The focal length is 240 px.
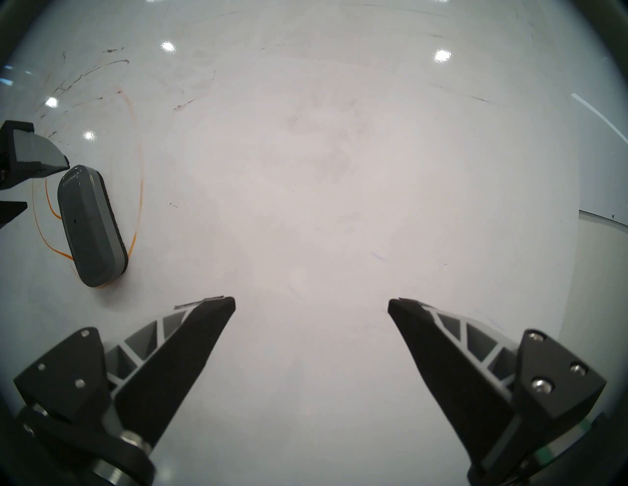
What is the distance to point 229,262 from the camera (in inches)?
8.76

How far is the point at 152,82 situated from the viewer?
0.707 ft

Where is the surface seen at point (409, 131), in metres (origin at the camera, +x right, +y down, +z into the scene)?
(0.090, -0.097, 0.207)

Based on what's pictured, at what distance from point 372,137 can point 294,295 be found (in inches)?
6.33

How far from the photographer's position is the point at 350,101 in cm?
20.8

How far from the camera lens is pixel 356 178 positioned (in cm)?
21.2

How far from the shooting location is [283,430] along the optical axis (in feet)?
0.751

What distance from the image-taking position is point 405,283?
21.5cm

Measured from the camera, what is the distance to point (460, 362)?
0.062 meters

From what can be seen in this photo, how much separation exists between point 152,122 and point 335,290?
0.247 meters

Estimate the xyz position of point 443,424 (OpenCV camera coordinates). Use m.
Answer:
(0.144, 0.202, 0.219)

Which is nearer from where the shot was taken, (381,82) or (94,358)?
(94,358)

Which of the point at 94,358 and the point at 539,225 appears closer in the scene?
the point at 94,358

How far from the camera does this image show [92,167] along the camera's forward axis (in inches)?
8.81

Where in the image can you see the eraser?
(89, 225)

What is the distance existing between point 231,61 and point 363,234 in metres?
0.210

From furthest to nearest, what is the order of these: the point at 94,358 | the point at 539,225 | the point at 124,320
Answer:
the point at 124,320
the point at 539,225
the point at 94,358

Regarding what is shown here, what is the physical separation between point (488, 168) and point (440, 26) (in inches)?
6.16
